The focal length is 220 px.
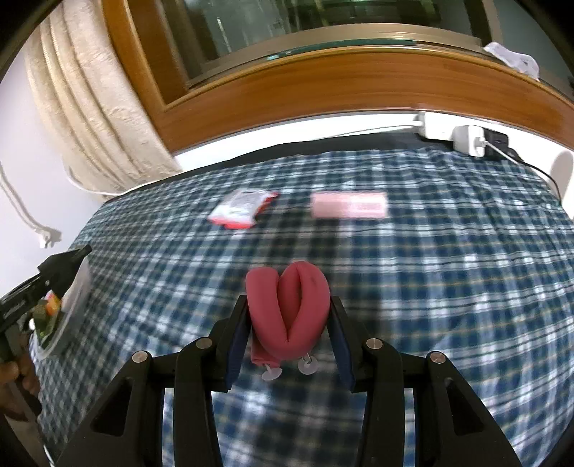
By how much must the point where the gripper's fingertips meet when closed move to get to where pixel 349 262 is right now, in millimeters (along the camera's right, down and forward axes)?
(49, -21, 46)

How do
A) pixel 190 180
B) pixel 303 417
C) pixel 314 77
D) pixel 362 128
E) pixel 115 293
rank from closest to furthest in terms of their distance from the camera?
pixel 303 417 < pixel 115 293 < pixel 314 77 < pixel 362 128 < pixel 190 180

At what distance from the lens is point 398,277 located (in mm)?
153

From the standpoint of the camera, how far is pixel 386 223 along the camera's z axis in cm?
19.2

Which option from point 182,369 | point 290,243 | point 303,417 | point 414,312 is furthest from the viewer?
point 290,243

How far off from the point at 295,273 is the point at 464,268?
13.9 cm

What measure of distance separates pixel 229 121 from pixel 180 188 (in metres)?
0.162

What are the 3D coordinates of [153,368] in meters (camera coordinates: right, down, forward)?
(-0.049, 0.046, 0.061)

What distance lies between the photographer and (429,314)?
124 millimetres

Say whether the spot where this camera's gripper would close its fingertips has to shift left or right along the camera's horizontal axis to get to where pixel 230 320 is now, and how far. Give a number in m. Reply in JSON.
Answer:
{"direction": "left", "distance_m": 0.026}

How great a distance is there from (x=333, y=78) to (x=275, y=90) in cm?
9.7

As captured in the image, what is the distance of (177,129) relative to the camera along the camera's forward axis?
15.06 inches

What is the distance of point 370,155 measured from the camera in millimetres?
290

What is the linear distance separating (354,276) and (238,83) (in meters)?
0.353

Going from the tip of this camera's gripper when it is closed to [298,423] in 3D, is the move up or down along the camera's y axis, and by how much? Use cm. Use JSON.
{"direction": "down", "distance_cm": 7.1}

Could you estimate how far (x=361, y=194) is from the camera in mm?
193

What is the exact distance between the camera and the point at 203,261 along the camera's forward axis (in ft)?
0.737

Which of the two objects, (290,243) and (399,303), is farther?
(290,243)

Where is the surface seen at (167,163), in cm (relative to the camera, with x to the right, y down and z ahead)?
(-29.1, -19.3, 45.4)

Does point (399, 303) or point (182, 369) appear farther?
point (399, 303)

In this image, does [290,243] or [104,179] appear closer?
[290,243]

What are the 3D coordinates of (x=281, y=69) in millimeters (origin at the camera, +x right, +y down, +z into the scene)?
(-9, -274, 269)

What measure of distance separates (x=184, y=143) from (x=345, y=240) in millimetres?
411

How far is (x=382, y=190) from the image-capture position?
0.228m

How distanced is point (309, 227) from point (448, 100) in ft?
1.054

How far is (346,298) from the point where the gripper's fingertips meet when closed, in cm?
4.9

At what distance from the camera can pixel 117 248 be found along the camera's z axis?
0.317 meters
